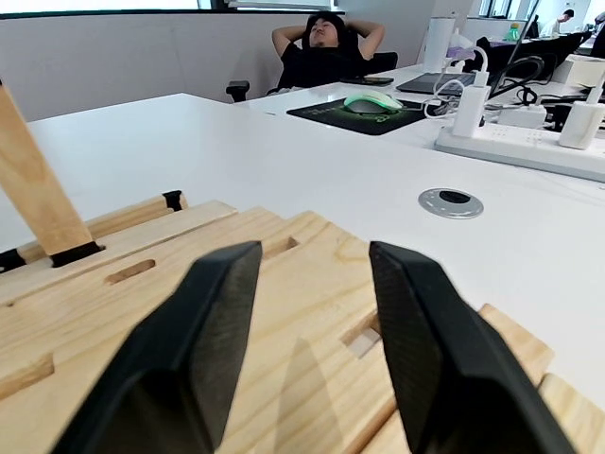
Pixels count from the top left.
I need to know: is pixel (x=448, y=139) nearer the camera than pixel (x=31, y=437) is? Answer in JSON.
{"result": false}
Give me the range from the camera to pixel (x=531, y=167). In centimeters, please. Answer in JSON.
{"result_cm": 36.3}
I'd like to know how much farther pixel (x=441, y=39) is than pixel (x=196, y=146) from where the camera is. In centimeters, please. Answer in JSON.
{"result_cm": 56.9}
